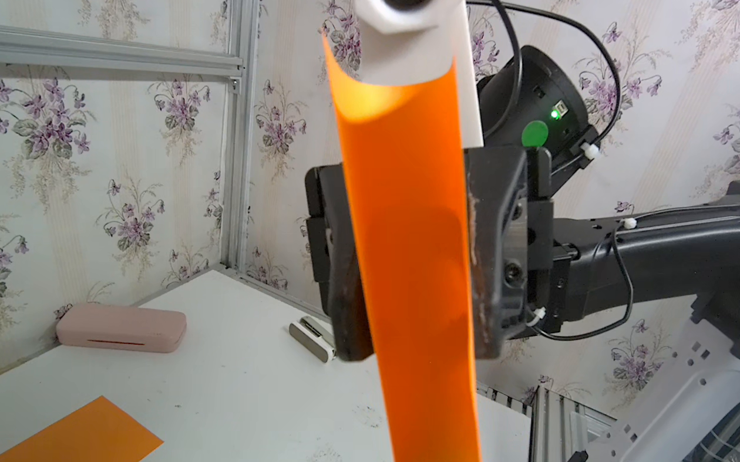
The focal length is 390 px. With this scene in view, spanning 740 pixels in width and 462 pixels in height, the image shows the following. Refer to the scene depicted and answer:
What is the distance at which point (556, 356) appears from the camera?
72.1 cm

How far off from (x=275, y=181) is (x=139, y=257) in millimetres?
292

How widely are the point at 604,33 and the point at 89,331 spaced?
2.877 feet

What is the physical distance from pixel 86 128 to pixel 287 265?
0.44 metres

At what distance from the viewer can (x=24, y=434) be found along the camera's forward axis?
48.6 centimetres

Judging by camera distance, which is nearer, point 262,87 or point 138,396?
point 138,396

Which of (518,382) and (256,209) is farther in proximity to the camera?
(256,209)

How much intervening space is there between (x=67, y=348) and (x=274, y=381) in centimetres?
30.2

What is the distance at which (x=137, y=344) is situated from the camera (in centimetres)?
63.3

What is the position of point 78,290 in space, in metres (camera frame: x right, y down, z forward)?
(-0.462, 0.094, 0.668)

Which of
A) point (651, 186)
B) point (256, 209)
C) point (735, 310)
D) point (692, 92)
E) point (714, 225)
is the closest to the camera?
point (714, 225)

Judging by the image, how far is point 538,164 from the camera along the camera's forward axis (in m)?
0.16

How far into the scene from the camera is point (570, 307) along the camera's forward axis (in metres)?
0.26

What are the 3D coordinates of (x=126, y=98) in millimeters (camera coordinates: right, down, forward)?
(-370, -187, 663)

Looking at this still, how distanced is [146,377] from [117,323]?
105 mm

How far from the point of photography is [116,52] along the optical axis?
1.985ft

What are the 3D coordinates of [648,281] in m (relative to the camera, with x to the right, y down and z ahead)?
(0.195, 0.033, 0.257)

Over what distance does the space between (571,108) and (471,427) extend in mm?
194

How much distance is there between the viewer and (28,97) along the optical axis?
1.813 ft

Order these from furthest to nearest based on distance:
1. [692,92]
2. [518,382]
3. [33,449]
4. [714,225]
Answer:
1. [518,382]
2. [692,92]
3. [33,449]
4. [714,225]

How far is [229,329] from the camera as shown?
2.367 feet

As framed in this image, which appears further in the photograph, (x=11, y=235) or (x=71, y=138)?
(x=71, y=138)

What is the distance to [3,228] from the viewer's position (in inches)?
22.07
